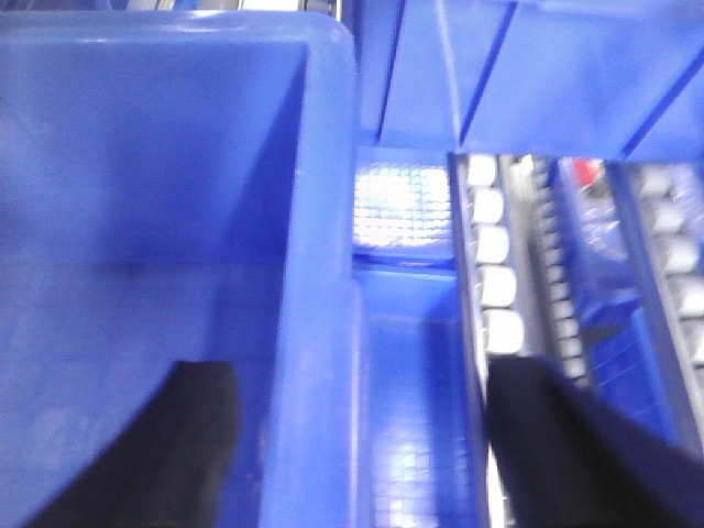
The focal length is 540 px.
> So is the spot at (288,129) further from the camera than 0.6 m, would you say?
A: No
B: Yes
A
> The spot at (332,61) closer than the spot at (351,286)?
A: No
B: Yes
A
> Can you tell if the spot at (19,79) is more than 0.5 m away from the camera?
A: No
B: Yes
A
> Tell me the distance from the viewpoint to the spot at (81,411).
A: 0.623 m
B: 0.070 m
C: 0.300 m
D: 0.145 m
C
> Depth of the spot at (394,114) from the viewer?
A: 0.406 m
B: 0.574 m
C: 0.204 m
D: 0.288 m
A
> In this picture, how far from the camera is the spot at (395,453)?
A: 0.419 m
B: 0.209 m
C: 0.839 m
D: 1.680 m
C
> Estimate, in the real 3D scene, the distance from the spot at (288,129) to the spot at (351,286).
A: 0.192 m
B: 0.106 m
B
